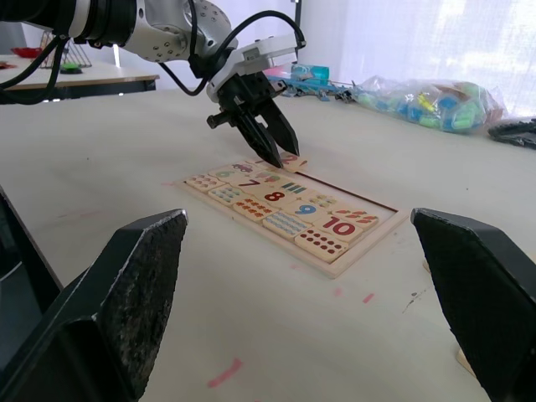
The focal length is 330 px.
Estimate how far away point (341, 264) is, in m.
0.239
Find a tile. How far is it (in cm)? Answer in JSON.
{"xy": [313, 240], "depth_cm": 25.7}
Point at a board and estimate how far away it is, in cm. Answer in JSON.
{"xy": [324, 224], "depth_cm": 27.9}
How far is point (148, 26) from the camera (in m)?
0.323
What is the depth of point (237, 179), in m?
0.351
